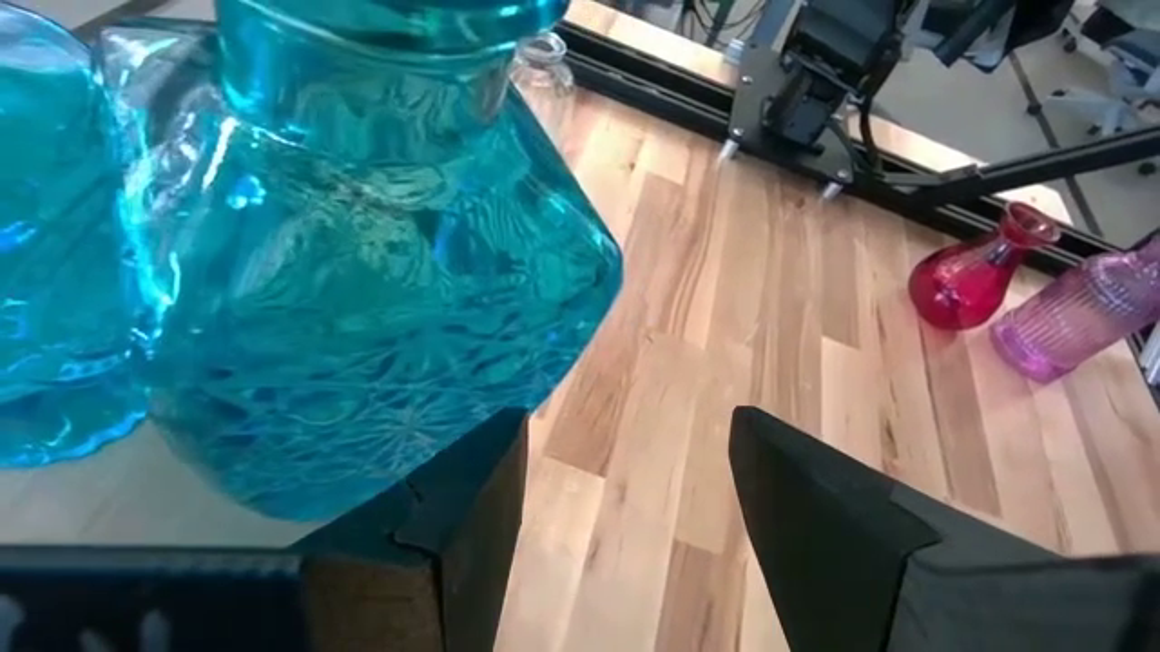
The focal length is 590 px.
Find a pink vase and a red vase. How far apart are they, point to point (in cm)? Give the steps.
Pink vase: at (1097, 305), depth ~ 43.3 cm
Red vase: at (961, 279), depth ~ 46.5 cm
Offset across the image ~ 8.4 cm
Depth offset = 46.5 - 43.3 = 3.2 cm
Total distance = sqrt(offset across the image**2 + depth offset**2) = sqrt(8.4**2 + 3.2**2) = 9.0 cm
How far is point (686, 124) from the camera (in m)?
0.569
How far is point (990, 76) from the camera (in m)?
3.287
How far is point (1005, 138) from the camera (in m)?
2.841
